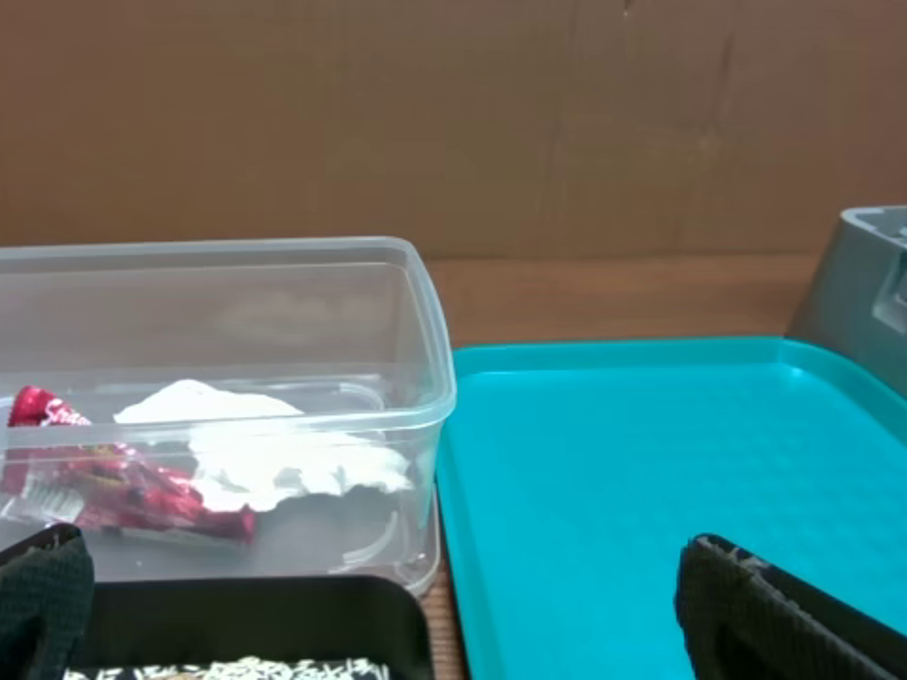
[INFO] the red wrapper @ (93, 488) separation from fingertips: 0.196 m
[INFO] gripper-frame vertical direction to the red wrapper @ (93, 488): down
